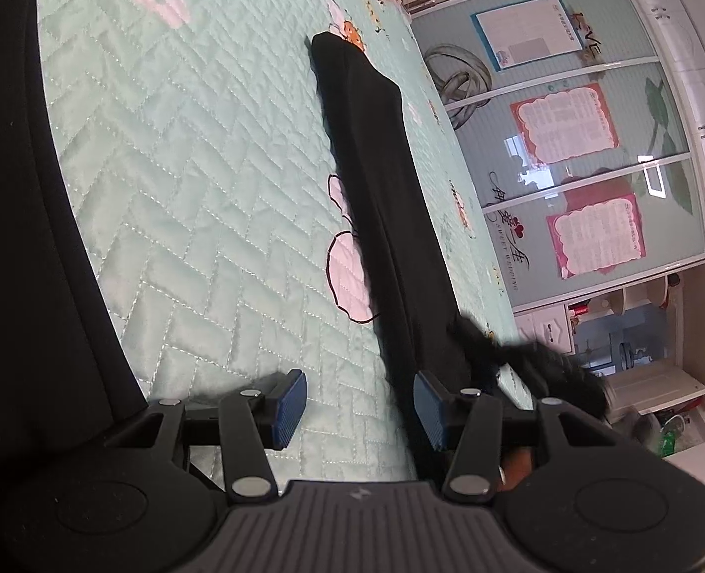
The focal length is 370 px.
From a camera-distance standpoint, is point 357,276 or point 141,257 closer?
point 141,257

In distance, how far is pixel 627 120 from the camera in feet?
5.25

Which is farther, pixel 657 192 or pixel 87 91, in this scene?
pixel 657 192

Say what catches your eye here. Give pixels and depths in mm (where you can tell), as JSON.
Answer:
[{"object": "mint-green quilted bedspread", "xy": [207, 189], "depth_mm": 143}, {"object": "black garment", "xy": [390, 209]}]

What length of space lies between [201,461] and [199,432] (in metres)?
0.02

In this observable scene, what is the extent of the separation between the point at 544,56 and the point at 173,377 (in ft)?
7.86

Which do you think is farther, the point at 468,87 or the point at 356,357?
the point at 468,87

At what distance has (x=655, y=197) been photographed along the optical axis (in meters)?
1.67

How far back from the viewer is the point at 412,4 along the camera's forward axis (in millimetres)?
1572

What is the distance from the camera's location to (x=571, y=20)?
1509 millimetres

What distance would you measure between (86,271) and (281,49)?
0.729 feet

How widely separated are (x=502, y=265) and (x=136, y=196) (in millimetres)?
2317

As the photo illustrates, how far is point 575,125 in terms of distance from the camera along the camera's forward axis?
174.8 centimetres

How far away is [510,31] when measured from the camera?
66.17 inches

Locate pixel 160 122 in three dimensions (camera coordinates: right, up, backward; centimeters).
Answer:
(-7.7, 6.5, -12.4)

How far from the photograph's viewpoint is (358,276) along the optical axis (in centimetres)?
24.8

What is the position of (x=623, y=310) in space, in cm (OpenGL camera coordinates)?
(193.5, -16.9, -214.6)

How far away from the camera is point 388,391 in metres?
0.24
